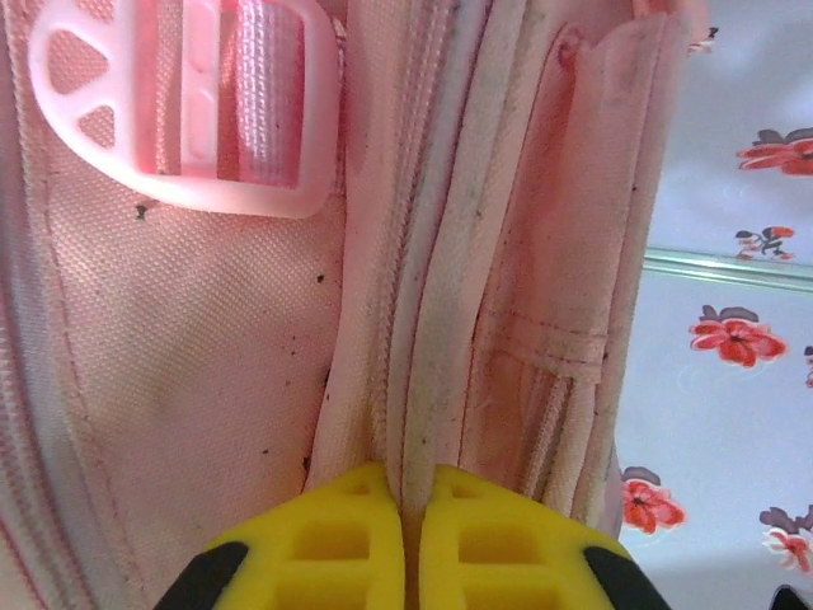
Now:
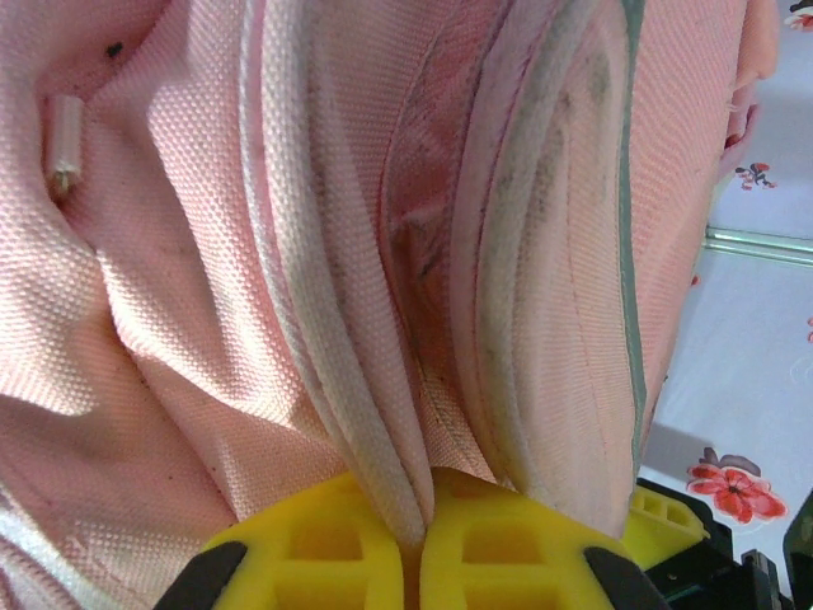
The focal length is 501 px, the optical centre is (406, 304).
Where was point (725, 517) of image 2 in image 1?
[633, 530]
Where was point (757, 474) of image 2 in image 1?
[658, 483]
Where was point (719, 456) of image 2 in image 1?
[622, 469]
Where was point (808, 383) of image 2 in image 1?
[694, 388]
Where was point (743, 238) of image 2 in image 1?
hidden
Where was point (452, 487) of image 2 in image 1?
on the gripper
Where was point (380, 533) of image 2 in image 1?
on the gripper
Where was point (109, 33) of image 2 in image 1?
out of view
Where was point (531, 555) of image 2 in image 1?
on the gripper
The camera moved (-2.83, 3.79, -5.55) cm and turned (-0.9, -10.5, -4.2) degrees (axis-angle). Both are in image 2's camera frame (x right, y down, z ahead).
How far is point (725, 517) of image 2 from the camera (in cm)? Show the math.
Match in image 1: (633, 530)
Lens distortion: small
With the camera's turn undone = (633, 530) rotated by (0.9, 10.5, 4.2) degrees = (733, 565)
Disparity in y = 565 − 517 = 48 px
Pixels from centre = 565 − 304 = 261 px
Depth = (focal length × move down − pixels from centre × move ahead) / disparity = (501 × 3.79 − 261 × (-5.55)) / 48 = (1898.79 − (-1448.55)) / 48 = 3347.34 / 48 = 69.7 cm
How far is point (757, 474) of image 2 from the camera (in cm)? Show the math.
Match in image 1: (658, 483)
Lens distortion: small
With the camera's turn undone = (658, 483) rotated by (0.9, 10.5, 4.2) degrees = (768, 518)
Disparity in y = 518 − 474 = 44 px
Pixels from centre = 518 − 304 = 214 px
Depth = (focal length × move down − pixels from centre × move ahead) / disparity = (501 × 3.79 − 214 × (-5.55)) / 44 = (1898.79 − (-1187.7)) / 44 = 3086.49 / 44 = 70.1 cm
